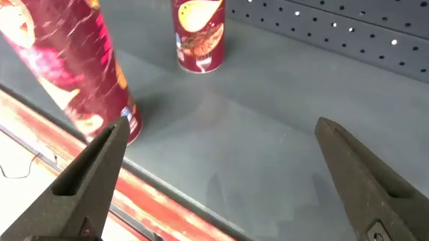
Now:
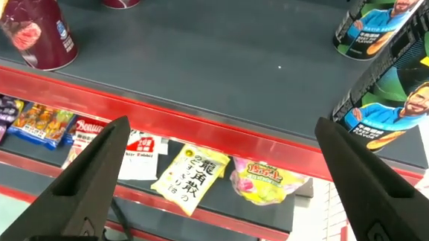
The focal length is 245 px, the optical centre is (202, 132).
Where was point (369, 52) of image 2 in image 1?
out of view
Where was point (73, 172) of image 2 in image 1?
on the gripper
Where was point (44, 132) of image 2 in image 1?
hidden
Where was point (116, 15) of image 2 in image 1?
[192, 80]
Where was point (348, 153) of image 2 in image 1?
on the gripper
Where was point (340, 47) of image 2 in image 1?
out of view
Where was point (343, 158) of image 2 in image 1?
on the gripper
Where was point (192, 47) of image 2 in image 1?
[275, 144]
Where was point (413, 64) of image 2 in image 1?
out of view
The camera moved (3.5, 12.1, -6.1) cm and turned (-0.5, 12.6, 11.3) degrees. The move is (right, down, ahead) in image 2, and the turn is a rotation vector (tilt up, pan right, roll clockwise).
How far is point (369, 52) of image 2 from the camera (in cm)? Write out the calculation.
Match in image 1: out of view, so can't triangulate
Depth by eye ≈ 33.9 cm
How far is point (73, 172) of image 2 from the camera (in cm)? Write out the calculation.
Match in image 1: it moves with the camera, so can't triangulate
Depth by eye ≈ 8.5 cm
